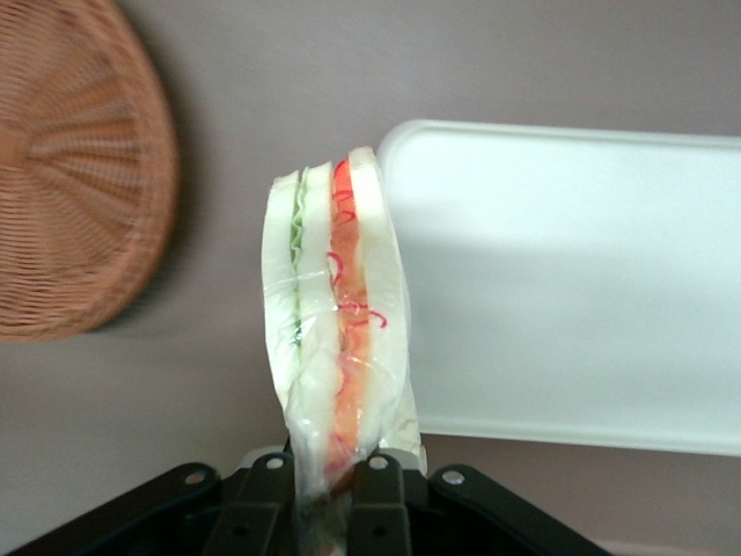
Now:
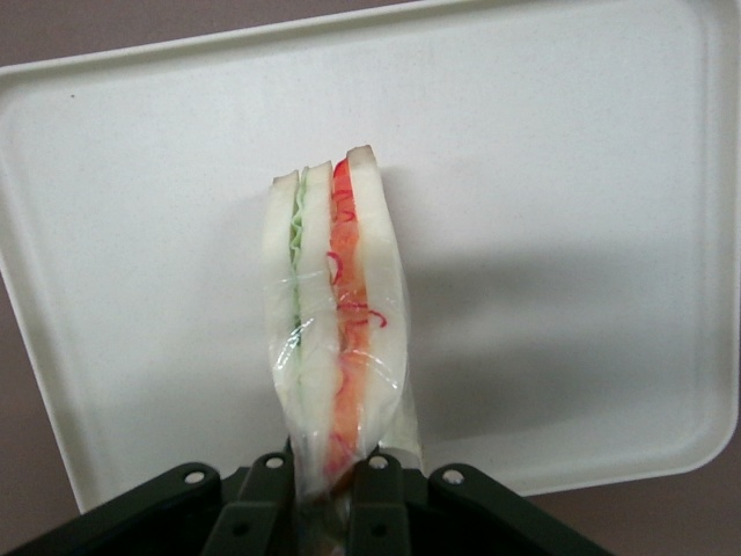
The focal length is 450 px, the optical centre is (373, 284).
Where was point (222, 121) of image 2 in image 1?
[540, 177]
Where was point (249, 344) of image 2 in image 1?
[505, 318]
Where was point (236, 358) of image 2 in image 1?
[494, 325]
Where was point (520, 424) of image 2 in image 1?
[657, 405]
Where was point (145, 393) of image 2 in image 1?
[428, 334]
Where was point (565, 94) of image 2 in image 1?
out of view
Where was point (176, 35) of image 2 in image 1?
[530, 118]
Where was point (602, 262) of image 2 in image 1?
out of view
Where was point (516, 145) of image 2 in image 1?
[719, 233]
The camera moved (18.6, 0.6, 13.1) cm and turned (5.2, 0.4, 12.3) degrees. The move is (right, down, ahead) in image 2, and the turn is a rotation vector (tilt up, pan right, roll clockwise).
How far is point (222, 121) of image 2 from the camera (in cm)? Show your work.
Match in image 1: (540, 177)
Lens distortion: small
Without the rotation = (540, 177) rotated by (-5.2, -0.4, -12.3) degrees = (511, 187)
Parallax in x = 511 - 222 = 289 px
Pixels from centre = 511 - 373 = 138 px
Depth = (focal length * move right - pixels from centre * move ahead) / parallax = (450 * 18.6 - 138 * 13.1) / 289 = (8370 - 1807.8) / 289 = 6562.2 / 289 = 22.7 cm
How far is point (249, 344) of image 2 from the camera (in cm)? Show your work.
Match in image 1: (505, 318)
Lens distortion: small
Without the rotation = (505, 318) rotated by (-5.2, -0.4, -12.3) degrees = (511, 330)
Parallax in x = 511 - 249 = 262 px
Pixels from centre = 511 - 373 = 138 px
Depth = (focal length * move right - pixels from centre * move ahead) / parallax = (450 * 18.6 - 138 * 13.1) / 262 = (8370 - 1807.8) / 262 = 6562.2 / 262 = 25.0 cm
